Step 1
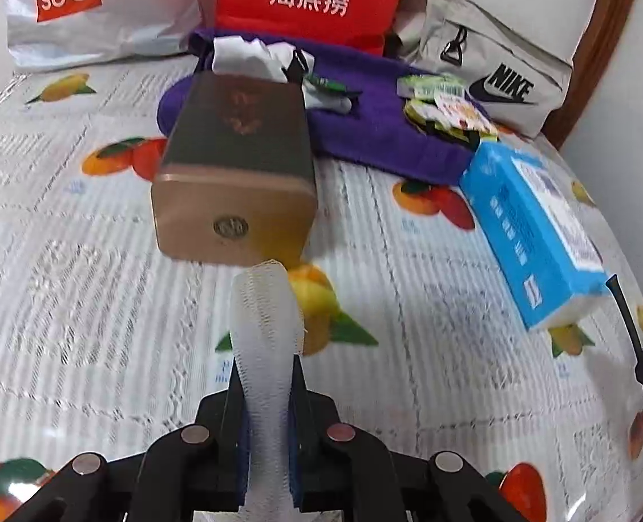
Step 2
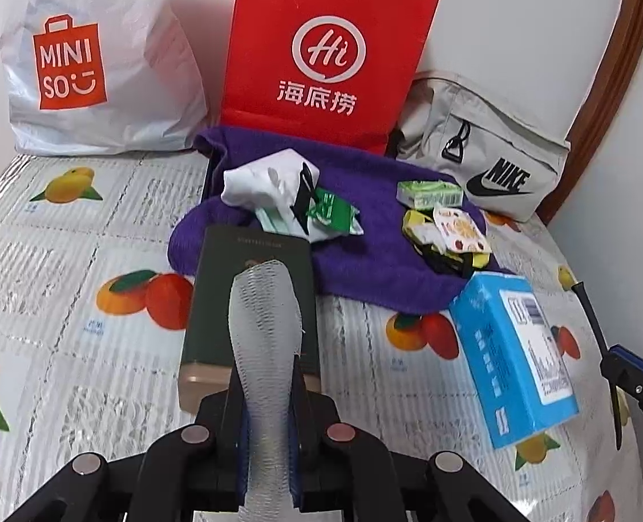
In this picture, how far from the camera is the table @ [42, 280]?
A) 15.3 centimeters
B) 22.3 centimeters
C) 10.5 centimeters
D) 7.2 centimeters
B
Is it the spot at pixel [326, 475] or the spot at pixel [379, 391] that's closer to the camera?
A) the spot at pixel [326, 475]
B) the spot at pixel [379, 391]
A
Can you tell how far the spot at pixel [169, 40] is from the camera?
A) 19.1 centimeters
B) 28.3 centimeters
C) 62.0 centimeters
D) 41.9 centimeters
B
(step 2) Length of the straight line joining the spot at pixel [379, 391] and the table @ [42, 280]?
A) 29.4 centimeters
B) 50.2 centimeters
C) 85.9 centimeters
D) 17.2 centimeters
A
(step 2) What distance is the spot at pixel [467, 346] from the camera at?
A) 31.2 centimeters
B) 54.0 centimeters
A
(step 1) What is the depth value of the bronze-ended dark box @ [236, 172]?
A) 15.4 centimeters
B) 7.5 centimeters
A
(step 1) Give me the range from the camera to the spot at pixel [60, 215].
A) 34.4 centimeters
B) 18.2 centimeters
B
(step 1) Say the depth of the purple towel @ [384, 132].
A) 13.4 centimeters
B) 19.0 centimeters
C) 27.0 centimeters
C
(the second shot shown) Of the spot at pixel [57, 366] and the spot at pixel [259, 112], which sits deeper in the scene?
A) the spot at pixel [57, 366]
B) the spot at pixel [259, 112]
B
